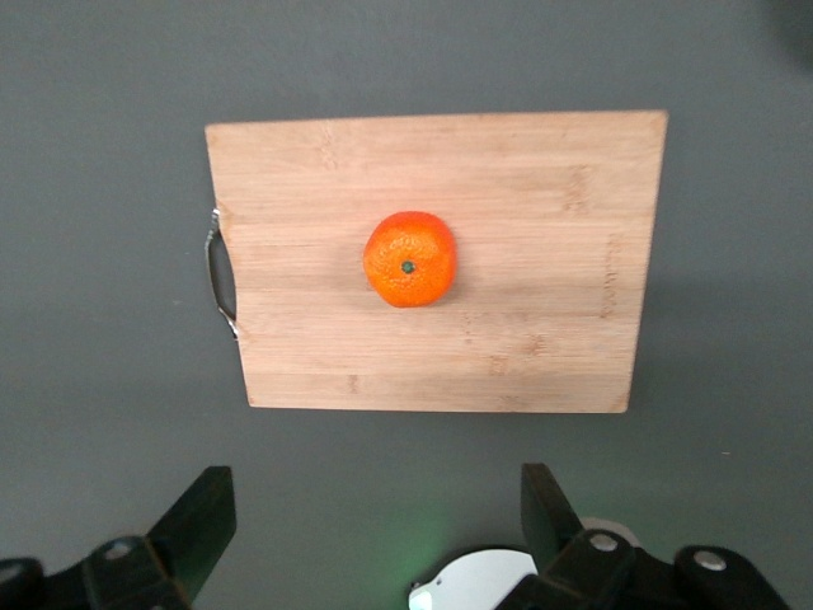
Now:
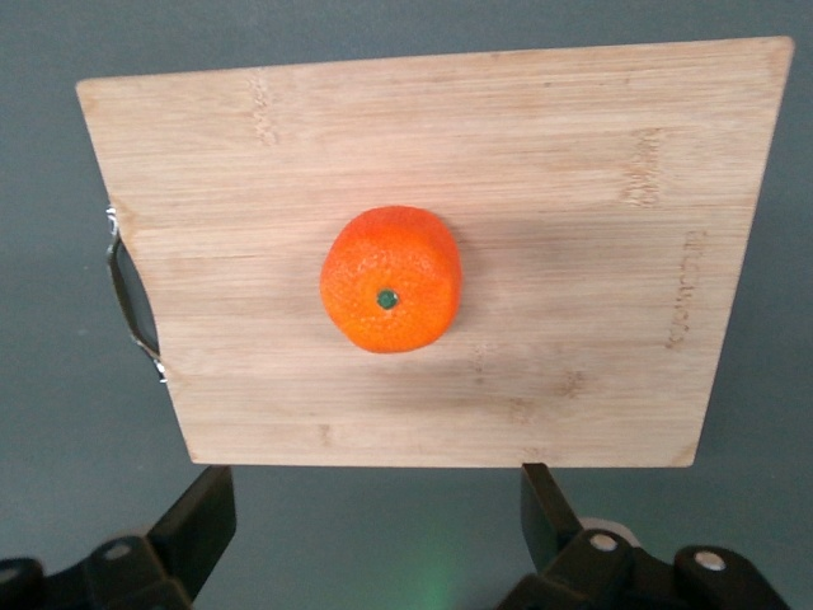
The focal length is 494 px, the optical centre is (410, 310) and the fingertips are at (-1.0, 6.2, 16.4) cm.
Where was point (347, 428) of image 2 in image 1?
[370, 378]
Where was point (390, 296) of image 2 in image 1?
[410, 265]
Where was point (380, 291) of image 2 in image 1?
[403, 261]
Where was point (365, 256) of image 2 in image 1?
[395, 238]
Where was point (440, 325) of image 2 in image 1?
[442, 287]
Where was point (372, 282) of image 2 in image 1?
[399, 255]
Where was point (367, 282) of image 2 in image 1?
[396, 255]
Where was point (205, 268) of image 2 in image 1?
[277, 253]
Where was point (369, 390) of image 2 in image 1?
[388, 348]
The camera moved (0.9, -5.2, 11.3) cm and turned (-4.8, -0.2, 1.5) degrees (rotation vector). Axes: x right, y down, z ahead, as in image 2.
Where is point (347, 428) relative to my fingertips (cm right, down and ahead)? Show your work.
Same point in image 1: (370, 378)
Lens distortion: small
Without the rotation = (370, 378) rotated by (4.8, 0.2, -1.5) degrees = (373, 337)
Shift in y = 337 - 428 = -91 px
Pixels from centre = 337 - 310 = 27 px
Depth = (focal length · move down - pixels from centre · move ahead) / shift = (494 · (-5.2) - 27 · 11.3) / (-91) = (-2568.8 - 305.1) / (-91) = -2873.9 / (-91) = 31.6 cm
Right of the camera = (x - centre x) · depth / focal length = (347 - 410) · 31.6 / 494 = -4.0 cm
Down from the camera = (y - centre y) · depth / focal length = (428 - 310) · 31.6 / 494 = 7.5 cm
Offset = (right, down, depth) - fingertips = (-4.0, 7.5, 31.6) - (-1.0, 6.2, 16.4) = (-3.0, 1.3, 15.2) cm
Between the fingers? no
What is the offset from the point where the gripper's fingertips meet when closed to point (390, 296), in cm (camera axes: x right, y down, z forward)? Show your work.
Same point in image 1: (410, 265)
Lens distortion: small
Without the rotation = (410, 265) rotated by (4.8, 0.2, -1.5) degrees = (410, 223)
Shift in y = 223 - 296 = -73 px
Pixels from centre = 223 - 310 = -87 px
Depth = (focal length · move down - pixels from centre · move ahead) / shift = (494 · (-5.2) - (-87) · 11.3) / (-73) = (-2568.8 - (-983.1)) / (-73) = -1585.7 / (-73) = 21.7 cm
Right of the camera = (x - centre x) · depth / focal length = (390 - 410) · 21.7 / 494 = -0.9 cm
Down from the camera = (y - centre y) · depth / focal length = (296 - 310) · 21.7 / 494 = -0.6 cm
Offset = (right, down, depth) - fingertips = (-0.9, -0.6, 21.7) - (-1.0, 6.2, 16.4) = (0.1, -6.8, 5.3) cm
Between the fingers? no
